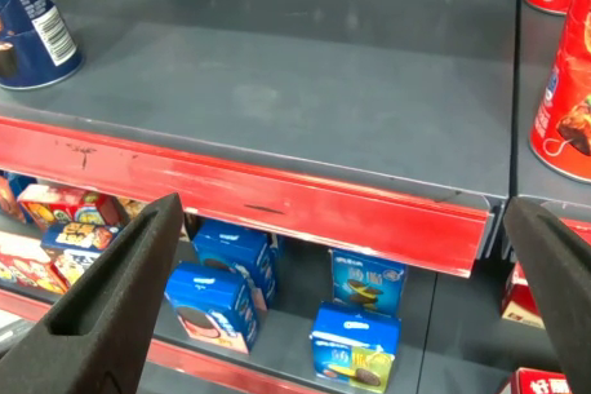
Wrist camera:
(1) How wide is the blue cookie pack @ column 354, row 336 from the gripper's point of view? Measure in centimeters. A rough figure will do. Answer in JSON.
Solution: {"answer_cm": 10}
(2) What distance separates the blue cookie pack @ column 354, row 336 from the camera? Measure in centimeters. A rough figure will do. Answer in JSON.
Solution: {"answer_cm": 50}
